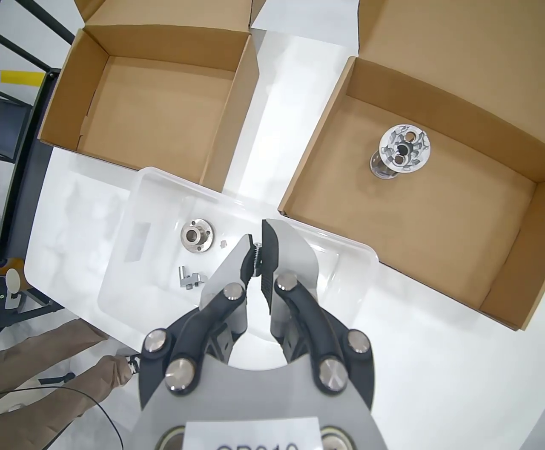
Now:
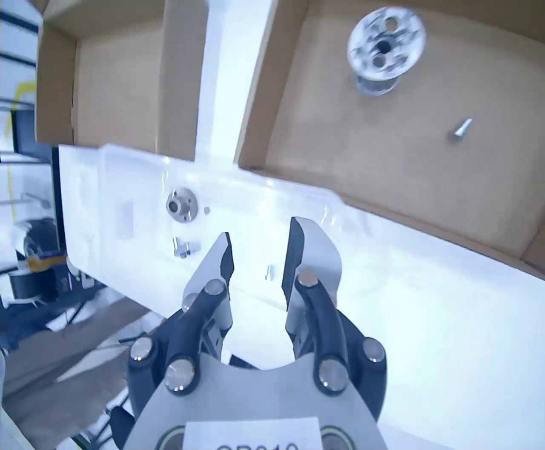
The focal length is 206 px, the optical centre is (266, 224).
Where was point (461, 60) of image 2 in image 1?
[443, 165]
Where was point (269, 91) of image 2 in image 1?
[311, 159]
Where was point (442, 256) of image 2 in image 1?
[423, 306]
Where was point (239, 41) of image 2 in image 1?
[283, 110]
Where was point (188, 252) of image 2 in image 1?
[196, 283]
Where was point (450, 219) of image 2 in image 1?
[431, 277]
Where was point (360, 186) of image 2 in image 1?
[368, 243]
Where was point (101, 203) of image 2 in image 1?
[93, 218]
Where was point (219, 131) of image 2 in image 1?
[250, 175]
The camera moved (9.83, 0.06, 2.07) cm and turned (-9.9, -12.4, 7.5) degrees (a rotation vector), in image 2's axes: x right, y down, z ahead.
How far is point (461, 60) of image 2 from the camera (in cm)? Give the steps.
Match in image 1: (443, 165)
Lens distortion: too large to triangulate
Depth: about 18.2 cm
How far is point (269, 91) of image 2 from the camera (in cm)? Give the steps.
Match in image 1: (311, 159)
Lens distortion: small
With the camera's turn undone = (311, 159) rotated by (9.9, 12.4, -7.5) degrees = (353, 101)
Disparity in x = 353 - 269 = 84 px
Pixels from centre = 353 - 266 = 87 px
Depth = (focal length * move right - pixels from centre * move ahead) / disparity = (206 * 9.83 - 87 * 2.07) / 84 = (2024.98 - 180.09) / 84 = 1844.89 / 84 = 22.0 cm
